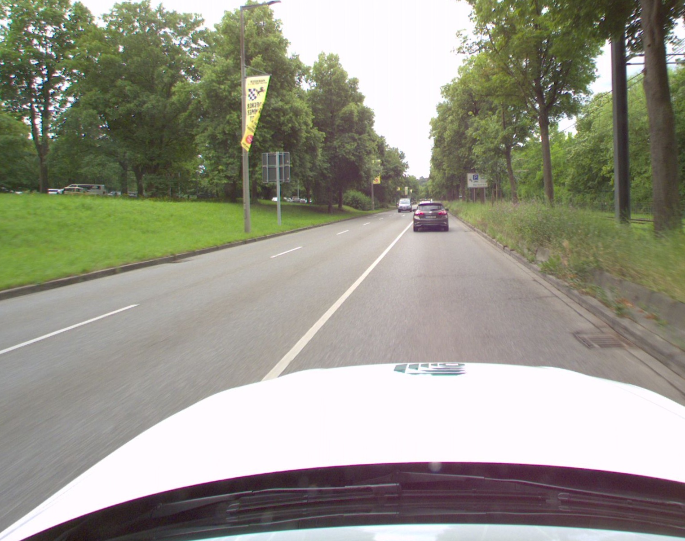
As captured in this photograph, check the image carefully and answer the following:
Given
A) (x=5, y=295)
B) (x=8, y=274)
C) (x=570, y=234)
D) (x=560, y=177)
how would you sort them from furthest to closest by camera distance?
(x=560, y=177), (x=8, y=274), (x=5, y=295), (x=570, y=234)

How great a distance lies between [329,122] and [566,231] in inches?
1526

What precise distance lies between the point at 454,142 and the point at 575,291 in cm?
3227

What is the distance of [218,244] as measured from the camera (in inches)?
690

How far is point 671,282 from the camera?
4.56 metres

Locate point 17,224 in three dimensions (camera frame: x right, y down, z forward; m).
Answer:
(-9.83, -1.57, 15.60)

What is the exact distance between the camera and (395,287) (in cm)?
778

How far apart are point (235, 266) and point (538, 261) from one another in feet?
24.1

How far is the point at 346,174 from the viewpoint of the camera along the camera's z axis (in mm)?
48323

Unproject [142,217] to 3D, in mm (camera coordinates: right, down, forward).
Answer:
(-8543, -2455, 21017)

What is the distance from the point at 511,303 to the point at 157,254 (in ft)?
36.6

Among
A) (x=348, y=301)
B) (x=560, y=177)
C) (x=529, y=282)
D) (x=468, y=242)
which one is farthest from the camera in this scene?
(x=560, y=177)

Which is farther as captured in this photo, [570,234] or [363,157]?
[363,157]

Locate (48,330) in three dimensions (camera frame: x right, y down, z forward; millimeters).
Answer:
(-3662, 678, 6609)

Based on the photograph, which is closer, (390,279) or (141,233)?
(390,279)

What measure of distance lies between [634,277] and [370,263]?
6350mm

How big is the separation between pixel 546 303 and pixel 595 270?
108 centimetres

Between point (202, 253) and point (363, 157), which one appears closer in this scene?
point (202, 253)

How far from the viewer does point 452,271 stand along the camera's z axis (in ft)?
30.2

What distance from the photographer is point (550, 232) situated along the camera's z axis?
9173 mm

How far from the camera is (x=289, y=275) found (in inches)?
382

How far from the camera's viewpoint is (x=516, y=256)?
10.5 meters

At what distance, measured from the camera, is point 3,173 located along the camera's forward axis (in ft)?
127
